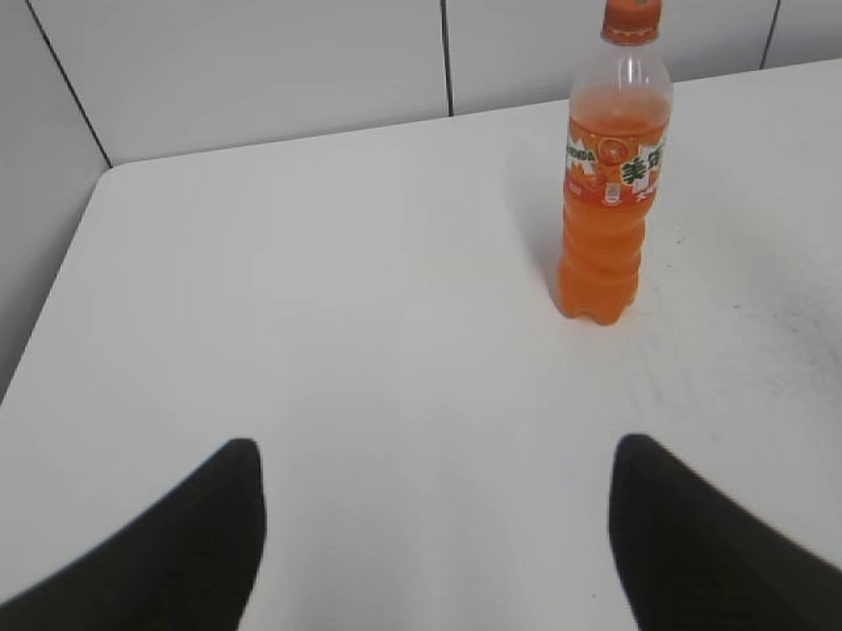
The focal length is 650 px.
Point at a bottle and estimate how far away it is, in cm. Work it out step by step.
Position in the image: (612, 183)
Edges: (566, 158), (661, 164)
Apparent size = √((661 - 566)² + (164 - 158)²) = 95 px
Real size ≈ 5.9 cm
Depth = focal length × real size / apparent size = 650 × 5.9 / 95 = 40.4 cm
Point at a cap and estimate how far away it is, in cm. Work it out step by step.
Position in the image: (632, 20)
Edges: (603, 23), (659, 23)
Apparent size = 659 - 603 = 56 px
Real size ≈ 3.0 cm
Depth = focal length × real size / apparent size = 650 × 3.0 / 56 = 34.8 cm
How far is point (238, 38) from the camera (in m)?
0.678
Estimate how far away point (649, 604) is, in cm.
10.0
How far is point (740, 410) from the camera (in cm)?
44.3
